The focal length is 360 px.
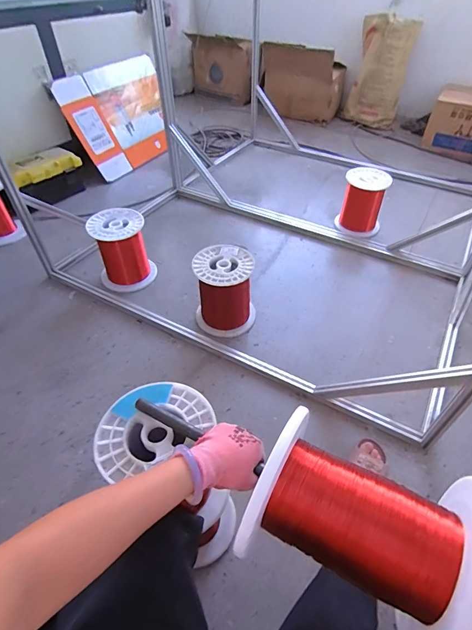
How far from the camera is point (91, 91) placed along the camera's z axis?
192.9 centimetres

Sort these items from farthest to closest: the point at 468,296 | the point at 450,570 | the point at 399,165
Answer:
1. the point at 399,165
2. the point at 468,296
3. the point at 450,570

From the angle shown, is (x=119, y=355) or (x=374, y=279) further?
(x=374, y=279)

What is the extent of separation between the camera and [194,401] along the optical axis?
0.558m

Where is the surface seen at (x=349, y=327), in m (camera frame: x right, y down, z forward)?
(0.399, 0.044, 1.246)

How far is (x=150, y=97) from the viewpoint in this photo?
7.186 ft

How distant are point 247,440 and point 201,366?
0.691 metres

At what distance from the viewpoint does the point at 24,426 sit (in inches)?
39.38

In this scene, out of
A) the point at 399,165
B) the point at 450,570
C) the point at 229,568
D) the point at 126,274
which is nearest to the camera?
the point at 450,570

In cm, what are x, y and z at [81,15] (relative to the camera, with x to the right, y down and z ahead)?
(-71.5, -138.9, 177.8)

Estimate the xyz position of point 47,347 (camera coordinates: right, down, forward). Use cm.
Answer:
(-60.5, 10.7, 119.0)

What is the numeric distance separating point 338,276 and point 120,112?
153.7cm

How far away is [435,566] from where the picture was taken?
347mm

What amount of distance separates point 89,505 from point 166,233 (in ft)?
4.670

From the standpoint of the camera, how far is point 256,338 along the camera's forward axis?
1211 millimetres

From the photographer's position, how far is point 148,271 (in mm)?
1411

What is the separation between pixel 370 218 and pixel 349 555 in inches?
59.51

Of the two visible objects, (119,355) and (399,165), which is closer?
(119,355)

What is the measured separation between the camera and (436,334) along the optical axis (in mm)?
1188

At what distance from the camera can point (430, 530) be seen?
366 mm

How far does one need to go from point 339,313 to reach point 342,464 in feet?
3.007

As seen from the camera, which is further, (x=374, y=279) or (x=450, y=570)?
(x=374, y=279)

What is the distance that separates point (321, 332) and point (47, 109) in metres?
1.795
